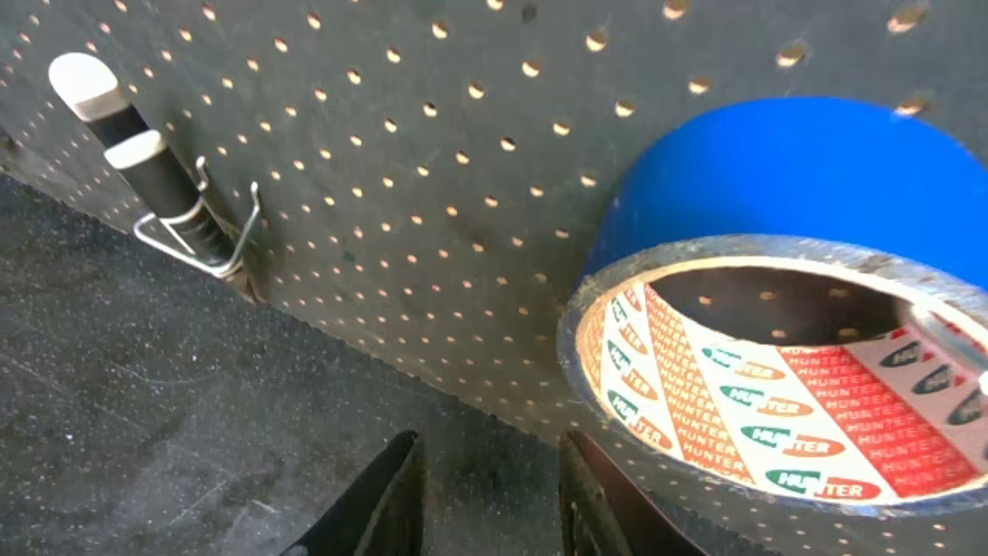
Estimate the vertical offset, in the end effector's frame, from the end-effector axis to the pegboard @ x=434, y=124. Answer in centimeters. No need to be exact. Shift 4 centimeters up.
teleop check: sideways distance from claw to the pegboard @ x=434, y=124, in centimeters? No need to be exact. It comes to 2 centimeters left.
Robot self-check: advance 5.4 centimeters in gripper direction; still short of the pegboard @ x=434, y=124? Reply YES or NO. YES
